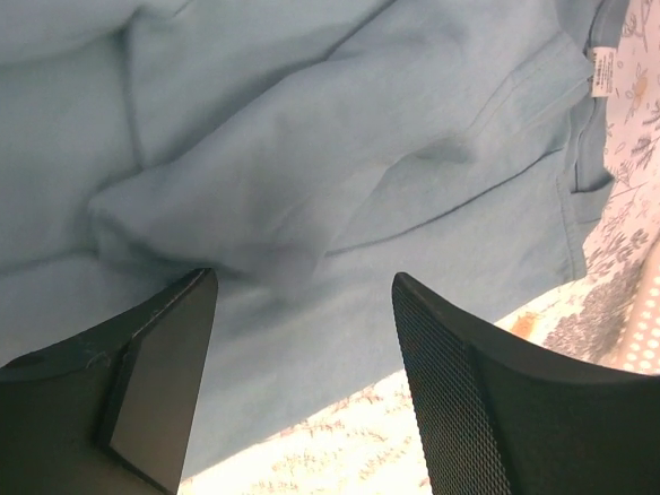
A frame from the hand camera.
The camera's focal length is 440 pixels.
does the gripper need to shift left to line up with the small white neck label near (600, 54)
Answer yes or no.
no
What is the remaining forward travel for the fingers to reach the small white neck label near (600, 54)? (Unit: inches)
5.9 inches
